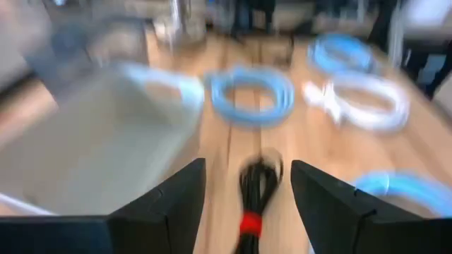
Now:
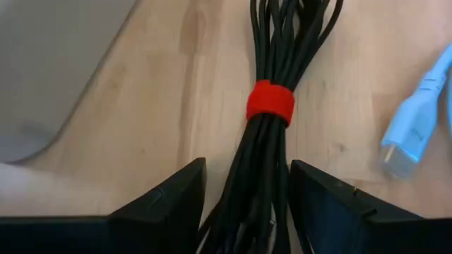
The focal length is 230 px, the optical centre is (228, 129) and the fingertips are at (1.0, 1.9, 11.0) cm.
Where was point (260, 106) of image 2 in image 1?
[247, 224]
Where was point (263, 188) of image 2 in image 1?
out of view
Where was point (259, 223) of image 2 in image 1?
out of view
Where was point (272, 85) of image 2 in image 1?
[250, 212]
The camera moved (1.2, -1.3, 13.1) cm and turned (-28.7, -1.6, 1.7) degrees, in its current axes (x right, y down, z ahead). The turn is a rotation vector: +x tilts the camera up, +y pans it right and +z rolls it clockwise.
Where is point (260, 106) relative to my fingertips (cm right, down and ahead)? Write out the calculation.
Match in image 1: (247, 224)
Lens distortion: small
Corrected for the turn = (247, 224) rotated by (28.7, 1.6, -1.7) degrees = (253, 103)
Disparity in x = 253 - 260 = -7 px, too small to triangulate
Depth: about 10.1 cm
Right of the camera = (x - centre x) * depth / focal length = (260 - 228) * 10.1 / 230 = 1.4 cm
Down from the camera = (y - centre y) * depth / focal length = (106 - 129) * 10.1 / 230 = -1.0 cm
Offset = (right, down, depth) - fingertips = (1.4, -1.0, 10.1) - (1.0, 1.9, 11.0) = (0.4, -2.9, -0.9) cm
Between the fingers? no
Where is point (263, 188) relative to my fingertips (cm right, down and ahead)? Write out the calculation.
Match in image 1: out of view, so can't triangulate
Depth: about 9.4 cm
Right of the camera = (x - centre x) * depth / focal length = (263 - 228) * 9.4 / 230 = 1.4 cm
Down from the camera = (y - centre y) * depth / focal length = (188 - 129) * 9.4 / 230 = 2.4 cm
Offset = (right, down, depth) - fingertips = (1.4, 2.4, 9.4) - (1.0, 1.9, 11.0) = (0.4, 0.5, -1.6) cm
Between the fingers? yes
